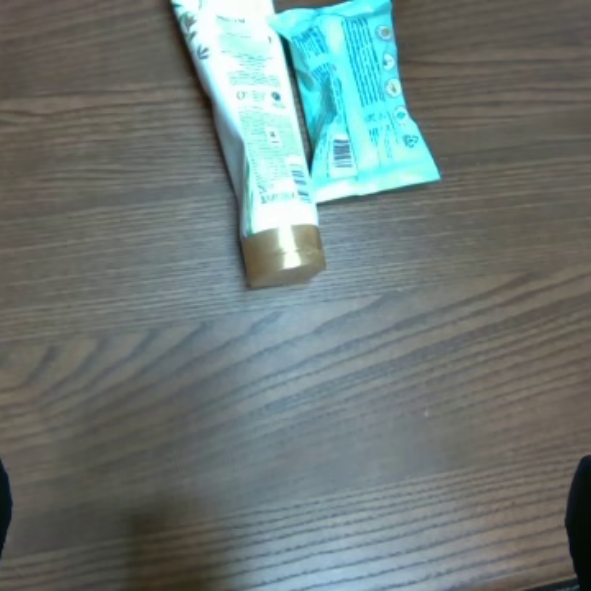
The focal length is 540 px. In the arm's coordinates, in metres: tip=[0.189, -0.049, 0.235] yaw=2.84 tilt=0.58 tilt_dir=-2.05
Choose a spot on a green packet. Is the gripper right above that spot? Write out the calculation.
Green packet: at (373, 158)
Where the gripper would land: (231, 394)
Error right in the picture ~ 0.085 m
Error up in the picture ~ 0.150 m
Picture right, in the arm's axes = (cos(yaw), sin(yaw)) = (cos(2.84), sin(2.84)) = (-0.955, 0.297)
Picture up, in the arm's axes = (-sin(yaw), cos(yaw)) = (-0.297, -0.955)
Move = error right * picture right + error up * picture up = 0.085 * (-0.955, 0.297) + 0.150 * (-0.297, -0.955) = (-0.126, -0.118) m
Goal = tip + move = (0.189, -0.049) + (-0.126, -0.118) = (0.063, -0.167) m
Distance to move = sqrt((-0.126)**2 + (-0.118)**2) = 0.173 m
Lined up (within 0.02 m)? 0.173 >= 0.02, so no
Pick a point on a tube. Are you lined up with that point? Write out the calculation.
Tube: at (235, 48)
Where the gripper would land: (231, 394)
Error right in the picture ~ -0.003 m
Error up in the picture ~ 0.212 m
Picture right, in the arm's axes = (cos(yaw), sin(yaw)) = (cos(2.84), sin(2.84)) = (-0.955, 0.297)
Picture up, in the arm's axes = (-sin(yaw), cos(yaw)) = (-0.297, -0.955)
Move = error right * picture right + error up * picture up = -0.003 * (-0.955, 0.297) + 0.212 * (-0.297, -0.955) = (-0.060, -0.203) m
Goal = tip + move = (0.189, -0.049) + (-0.060, -0.203) = (0.129, -0.252) m
Distance to move = sqrt((-0.060)**2 + (-0.203)**2) = 0.212 m
Lined up (within 0.02 m)? 0.212 >= 0.02, so no
